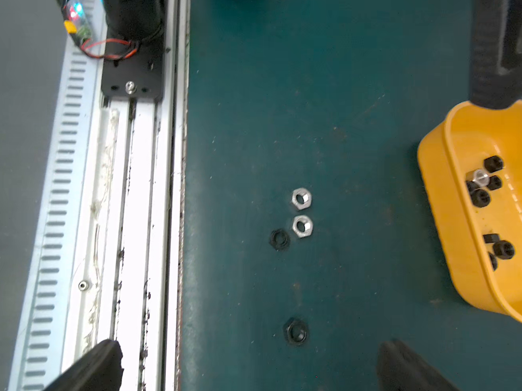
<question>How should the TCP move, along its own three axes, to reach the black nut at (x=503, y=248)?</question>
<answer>Right: 34.2 centimetres; down: 12.1 centimetres; forward: 23.5 centimetres.</answer>
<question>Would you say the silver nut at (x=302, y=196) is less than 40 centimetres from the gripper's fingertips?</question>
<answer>Yes.</answer>
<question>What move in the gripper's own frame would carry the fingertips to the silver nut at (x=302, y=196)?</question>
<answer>Right: 6.9 centimetres; down: 5.5 centimetres; forward: 24.8 centimetres.</answer>
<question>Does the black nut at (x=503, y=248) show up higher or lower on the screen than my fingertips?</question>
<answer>Higher.</answer>
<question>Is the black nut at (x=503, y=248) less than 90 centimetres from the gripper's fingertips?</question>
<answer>Yes.</answer>
